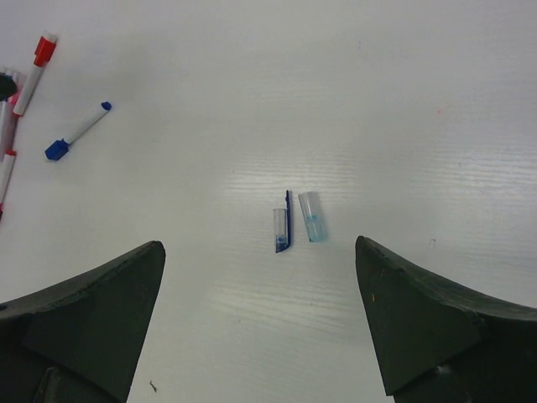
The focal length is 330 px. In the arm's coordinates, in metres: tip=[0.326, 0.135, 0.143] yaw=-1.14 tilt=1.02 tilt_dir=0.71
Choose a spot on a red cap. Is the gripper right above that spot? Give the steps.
Red cap: at (45, 48)
Spot straight below the gripper: (325, 240)
Offset right in the picture ≈ -0.321 m
Offset up in the picture ≈ 0.223 m
Picture right, in the arm's axes = (cos(yaw), sin(yaw)) = (cos(-1.14), sin(-1.14)) = (0.418, -0.909)
Picture up, in the arm's axes = (-sin(yaw), cos(yaw)) = (0.909, 0.418)
Move = offset right · picture right + offset up · picture up = -0.321 · (0.418, -0.909) + 0.223 · (0.909, 0.418) = (0.069, 0.385) m
Goal = tip + move = (0.326, 0.135) + (0.069, 0.385) = (0.395, 0.520) m
Length of the move = √(0.069² + 0.385²) = 0.391 m
Lined up (within 0.02 m)? 0.391 ≥ 0.02, so no
